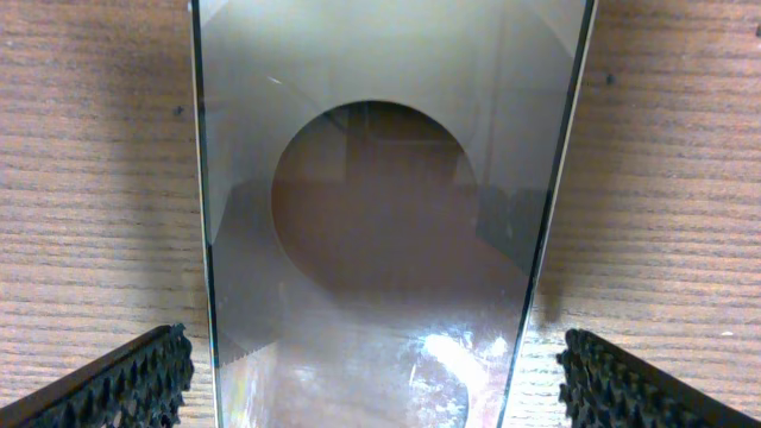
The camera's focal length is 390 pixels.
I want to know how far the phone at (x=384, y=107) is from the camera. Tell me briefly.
Measured from the camera, the phone is 81 mm away.
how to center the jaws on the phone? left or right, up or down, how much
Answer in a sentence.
The in-plane displacement between the gripper axis and the phone amounts to 1 mm right and 57 mm up.
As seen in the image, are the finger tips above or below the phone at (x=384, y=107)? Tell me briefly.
The finger tips appear below the phone at (x=384, y=107) in the image.
